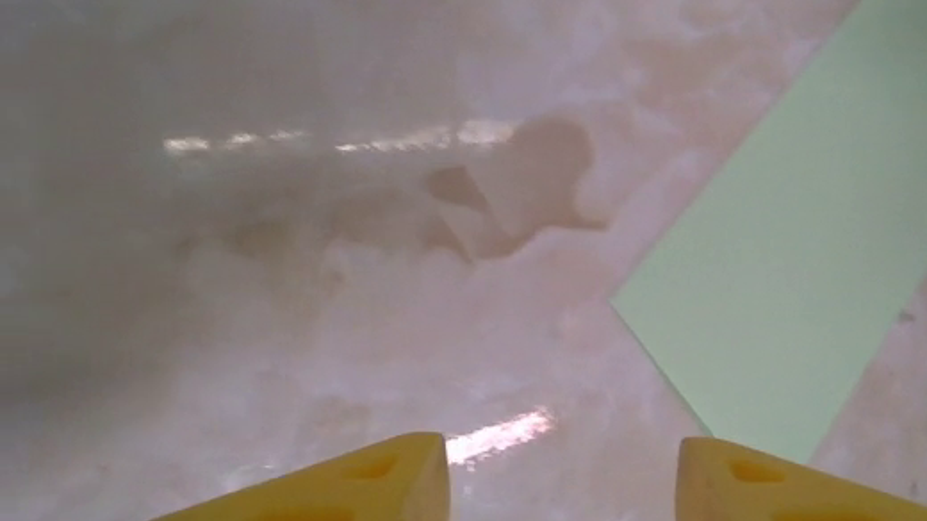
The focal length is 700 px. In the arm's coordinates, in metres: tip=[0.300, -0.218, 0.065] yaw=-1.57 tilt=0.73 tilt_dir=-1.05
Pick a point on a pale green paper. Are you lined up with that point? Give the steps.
Pale green paper: at (778, 282)
Where the gripper would land if it went straight down: (396, 365)
Gap right in the picture: about 0.114 m
Gap up in the picture: about 0.002 m
Picture right, in the arm's axes = (cos(yaw), sin(yaw)) = (cos(-1.57), sin(-1.57)) = (0.001, -1.000)
Picture up, in the arm's axes = (-sin(yaw), cos(yaw)) = (1.000, 0.001)
Move = gap right * picture right + gap up * picture up = 0.114 * (0.001, -1.000) + 0.002 * (1.000, 0.001) = (0.002, -0.114) m
Target = tip + move = (0.300, -0.218) + (0.002, -0.114) = (0.302, -0.332) m
Distance to move = sqrt(0.002^2 + (-0.114)^2) = 0.114 m
Lined up (within 0.02 m)? 0.114 >= 0.02, so no
